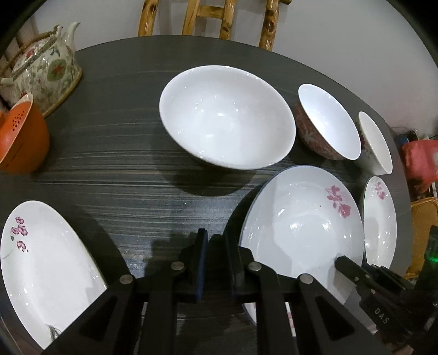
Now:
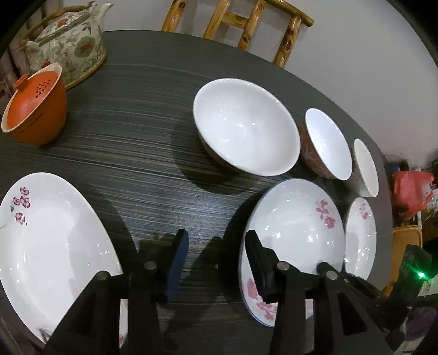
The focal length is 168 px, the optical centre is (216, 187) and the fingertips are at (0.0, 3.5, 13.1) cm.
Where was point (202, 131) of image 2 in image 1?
[174, 133]
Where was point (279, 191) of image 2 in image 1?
[280, 183]
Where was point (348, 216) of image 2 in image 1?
[364, 199]
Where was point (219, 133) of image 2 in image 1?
[199, 130]
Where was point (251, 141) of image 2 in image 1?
[238, 132]
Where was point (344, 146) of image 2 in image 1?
[348, 121]
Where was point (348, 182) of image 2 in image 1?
[359, 162]
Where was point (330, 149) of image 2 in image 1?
[333, 127]
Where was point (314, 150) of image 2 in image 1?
[315, 130]
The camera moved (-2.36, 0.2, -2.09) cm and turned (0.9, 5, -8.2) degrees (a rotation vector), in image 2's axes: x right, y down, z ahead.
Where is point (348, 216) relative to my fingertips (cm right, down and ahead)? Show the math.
Match in image 1: (364, 199)
Lens distortion: too large to triangulate
Depth by eye ≈ 19.7 cm
Right of the camera ≈ 20.3 cm
Down from the camera ≈ 4.4 cm
Offset = (right, down, depth) - fingertips = (20.3, 4.4, 19.7) - (0.0, 3.5, 13.1) = (20.3, 0.9, 6.6) cm
Between the fingers? no
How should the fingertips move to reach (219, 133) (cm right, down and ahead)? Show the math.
Match in image 1: (199, 130)
Lens distortion: small
Without the rotation = (199, 130) rotated by (-0.9, -5, 8.2) degrees = (192, 129)
Disparity in x = 192 - 219 = -27 px
Pixels from centre = 192 - 216 = -24 px
Depth = (focal length * move right - pixels from centre * move ahead) / disparity = (168 * (-2.36) - (-24) * (-2.09)) / (-27) = (-396.48 - 50.16) / (-27) = -446.64 / (-27) = 16.5 cm
Right of the camera ≈ 0.3 cm
Down from the camera ≈ -5.5 cm
Offset = (right, down, depth) - fingertips = (0.3, -5.5, 16.5) - (0.0, 3.5, 13.1) = (0.3, -9.0, 3.4) cm
Between the fingers? no
